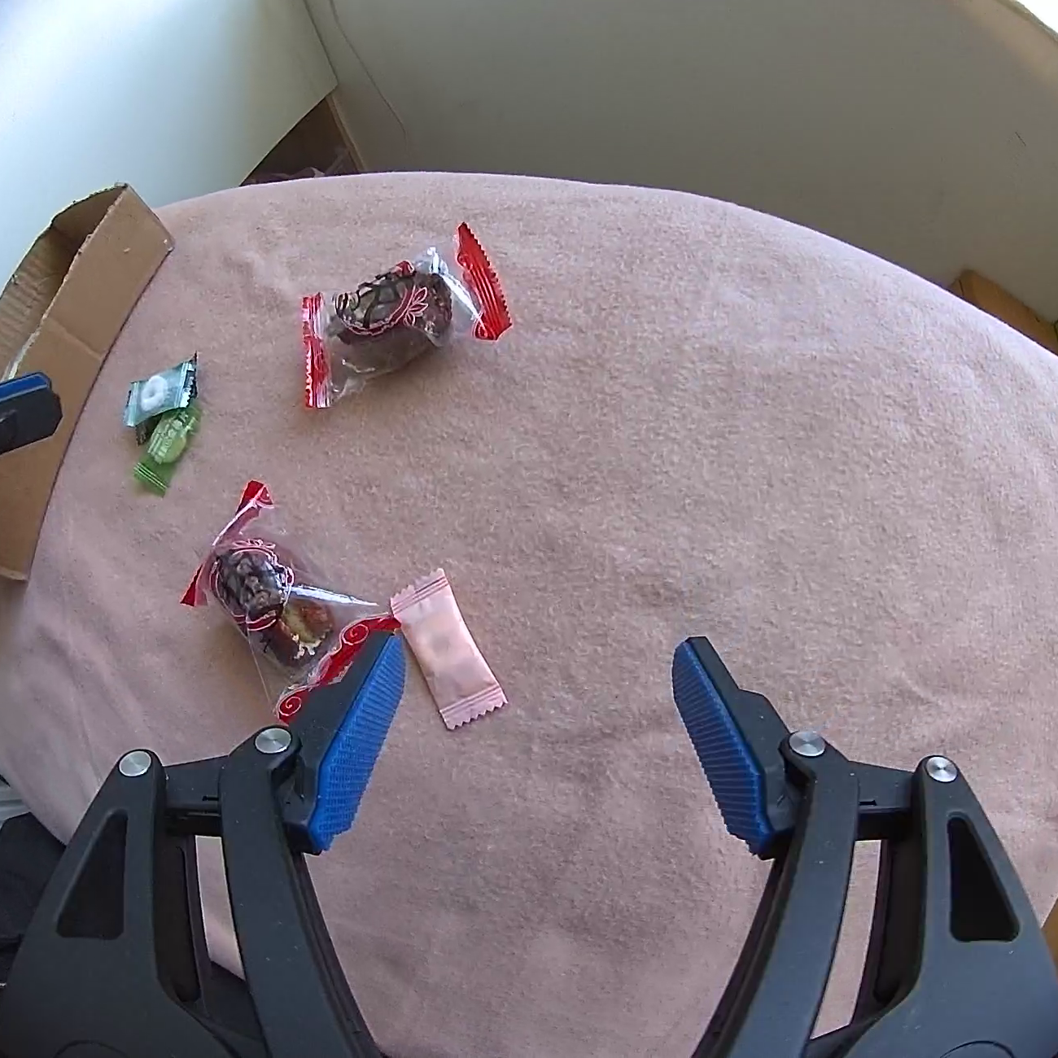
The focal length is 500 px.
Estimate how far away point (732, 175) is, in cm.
50.2
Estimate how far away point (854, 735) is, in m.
0.129
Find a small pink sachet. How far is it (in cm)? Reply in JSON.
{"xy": [464, 688], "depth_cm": 14.9}
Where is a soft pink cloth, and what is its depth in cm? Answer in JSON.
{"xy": [731, 427], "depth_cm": 16.4}
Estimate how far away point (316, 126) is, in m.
0.559
